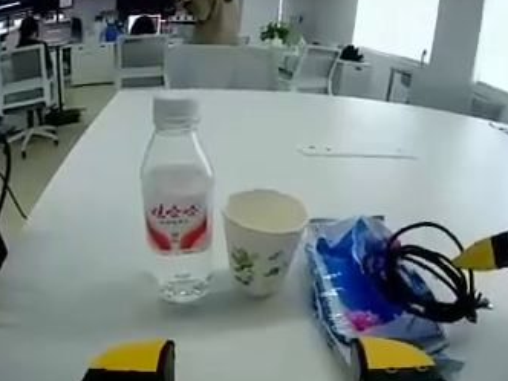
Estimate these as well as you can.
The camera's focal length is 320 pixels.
**Where is the blue plastic packet relative to the bottle in the image, left or right?**
right

**I need the blue plastic packet at the paper cup. Do I move it left or right in the picture?**
left

**Is the paper cup narrow enough to be grasped by fingers that can open only to 3 centimeters?**
no

**In the image, should the bottle move up or down to reach the paper cup?**
down

**Given a maximum jaw aperture of 2 centimeters, is the bottle narrow enough to be grasped between the jaws?**
no

**Toward the paper cup in the image: is the blue plastic packet moved up or down?**
up

